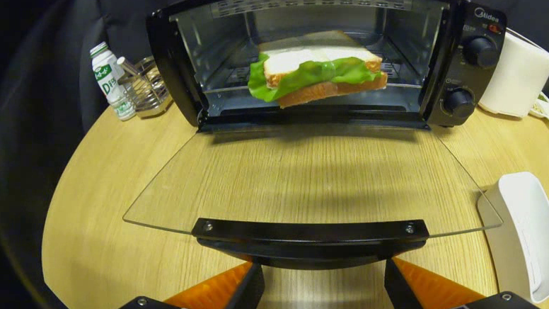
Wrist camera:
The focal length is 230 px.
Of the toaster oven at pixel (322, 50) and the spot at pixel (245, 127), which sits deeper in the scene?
The spot at pixel (245, 127)
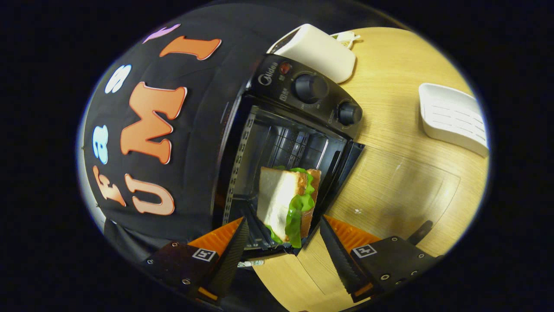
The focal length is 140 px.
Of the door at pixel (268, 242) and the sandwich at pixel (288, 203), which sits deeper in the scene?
The door
